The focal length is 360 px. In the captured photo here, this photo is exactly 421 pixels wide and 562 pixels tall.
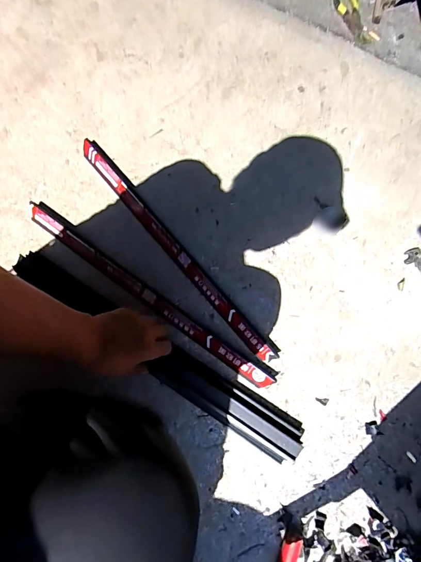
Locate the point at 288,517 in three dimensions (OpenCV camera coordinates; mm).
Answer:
(119, 361, 553)

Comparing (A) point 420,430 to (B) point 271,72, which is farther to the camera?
(B) point 271,72

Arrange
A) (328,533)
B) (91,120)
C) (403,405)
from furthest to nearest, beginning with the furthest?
(91,120)
(403,405)
(328,533)

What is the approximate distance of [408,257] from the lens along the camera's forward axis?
2.220 ft

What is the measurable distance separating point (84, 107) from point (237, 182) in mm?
388

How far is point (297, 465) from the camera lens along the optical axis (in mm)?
576

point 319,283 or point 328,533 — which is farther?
point 319,283

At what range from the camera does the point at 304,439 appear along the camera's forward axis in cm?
58.4

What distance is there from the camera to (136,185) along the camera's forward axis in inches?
28.89

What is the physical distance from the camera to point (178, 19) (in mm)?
883

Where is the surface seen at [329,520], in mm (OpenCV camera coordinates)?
(182, 365, 554)

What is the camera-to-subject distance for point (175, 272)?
674 millimetres

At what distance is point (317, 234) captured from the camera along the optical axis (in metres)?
0.695

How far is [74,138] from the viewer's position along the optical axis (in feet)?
2.568

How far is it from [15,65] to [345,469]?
1.090 metres

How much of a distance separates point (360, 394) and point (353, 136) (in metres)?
0.517

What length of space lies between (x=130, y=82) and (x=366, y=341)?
0.750m

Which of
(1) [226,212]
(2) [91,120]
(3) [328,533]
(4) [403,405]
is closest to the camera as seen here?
(3) [328,533]

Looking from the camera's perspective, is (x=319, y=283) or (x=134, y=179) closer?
(x=319, y=283)

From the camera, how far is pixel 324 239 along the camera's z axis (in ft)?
2.276

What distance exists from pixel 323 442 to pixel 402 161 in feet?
1.873

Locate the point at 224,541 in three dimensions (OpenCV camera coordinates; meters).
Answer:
(0.020, 0.389, 0.542)

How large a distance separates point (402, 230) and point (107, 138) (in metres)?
0.628
